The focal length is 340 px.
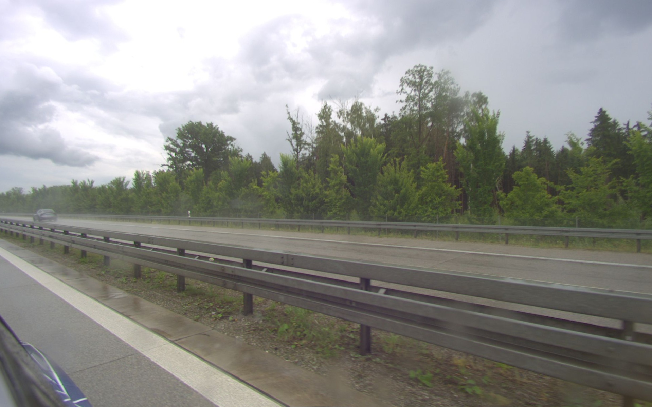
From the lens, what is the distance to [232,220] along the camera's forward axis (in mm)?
26381

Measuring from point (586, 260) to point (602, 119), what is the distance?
69.7 meters

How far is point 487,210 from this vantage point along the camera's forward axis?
1757 cm

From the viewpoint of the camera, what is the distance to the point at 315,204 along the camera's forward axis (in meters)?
24.5

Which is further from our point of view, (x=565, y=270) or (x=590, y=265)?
(x=590, y=265)

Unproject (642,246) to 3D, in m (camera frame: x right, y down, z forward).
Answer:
(10.55, 1.40, 11.11)

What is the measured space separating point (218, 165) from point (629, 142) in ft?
237

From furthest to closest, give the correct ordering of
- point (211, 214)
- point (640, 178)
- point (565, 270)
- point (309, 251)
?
point (211, 214) > point (640, 178) > point (309, 251) > point (565, 270)

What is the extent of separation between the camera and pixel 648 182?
1379 centimetres

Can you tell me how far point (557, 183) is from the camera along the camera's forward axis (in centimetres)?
1623

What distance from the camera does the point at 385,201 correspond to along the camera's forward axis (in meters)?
20.9

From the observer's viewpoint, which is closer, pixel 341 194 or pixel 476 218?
pixel 476 218

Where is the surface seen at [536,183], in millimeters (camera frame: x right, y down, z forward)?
(10295, -879, 16221)

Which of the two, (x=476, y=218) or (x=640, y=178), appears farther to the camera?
(x=476, y=218)

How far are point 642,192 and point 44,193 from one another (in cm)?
9993

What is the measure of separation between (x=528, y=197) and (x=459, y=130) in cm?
5076

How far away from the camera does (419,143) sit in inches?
1679

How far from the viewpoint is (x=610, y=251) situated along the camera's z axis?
446 inches

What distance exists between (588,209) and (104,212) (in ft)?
195

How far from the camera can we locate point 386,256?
35.0 ft

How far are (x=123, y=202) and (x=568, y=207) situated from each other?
5235 centimetres

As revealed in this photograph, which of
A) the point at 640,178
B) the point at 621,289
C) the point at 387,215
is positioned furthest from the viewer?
the point at 387,215

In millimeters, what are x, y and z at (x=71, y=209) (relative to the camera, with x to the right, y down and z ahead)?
(-45857, 1205, 62394)
